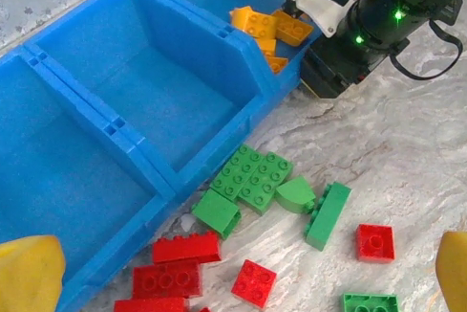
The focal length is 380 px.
offset fingertips→the small square red plastic brick at (255,280), gripper frame, all three axes
Measure in centimeters.
=> right 0.8cm, then down 20.6cm, then forward 16.8cm
How big is the sideways gap from the hand to the red lego at (202,248), and which way? Measure in centimeters.
=> left 4.2cm
How far forward must the end effector still travel before its fingertips draw level with the red lego at (202,248)? Measure in centimeters.
=> 19.9cm
